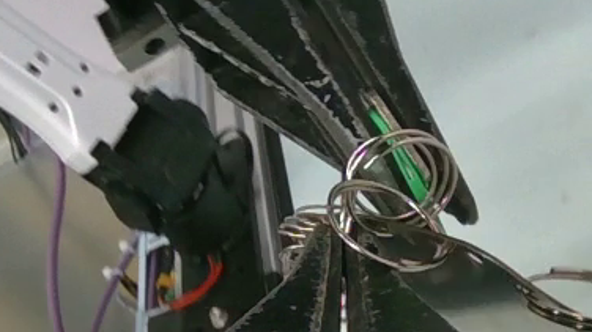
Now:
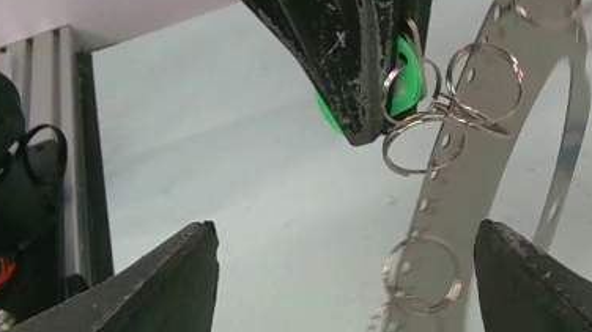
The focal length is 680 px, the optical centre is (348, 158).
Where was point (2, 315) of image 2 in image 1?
[217, 312]
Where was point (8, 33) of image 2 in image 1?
hidden
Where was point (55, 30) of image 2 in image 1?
hidden
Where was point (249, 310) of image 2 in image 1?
hidden
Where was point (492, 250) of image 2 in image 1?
on the gripper
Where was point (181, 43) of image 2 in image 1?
hidden
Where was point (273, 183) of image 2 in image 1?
hidden
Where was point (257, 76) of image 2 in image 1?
[419, 58]
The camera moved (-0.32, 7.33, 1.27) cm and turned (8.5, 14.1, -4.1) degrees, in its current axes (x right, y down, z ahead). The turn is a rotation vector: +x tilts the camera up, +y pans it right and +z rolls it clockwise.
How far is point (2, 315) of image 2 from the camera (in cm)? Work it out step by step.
Match in image 1: (217, 312)
Lens distortion: small
Corrected for the turn = (217, 312) rotated by (-8.5, -14.1, 4.1) degrees = (3, 424)
Parallax in y = 424 - 315 = 109 px
Pixels from centre = 424 - 158 = 266 px
Depth = (focal length * move down - pixels from centre * move ahead) / parallax = (680 * 7.33 - 266 * 1.27) / 109 = (4984.4 - 337.82) / 109 = 4646.58 / 109 = 42.6 cm
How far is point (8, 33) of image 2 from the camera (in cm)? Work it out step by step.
Match in image 1: hidden, so can't triangulate
Depth ~ 72.3 cm
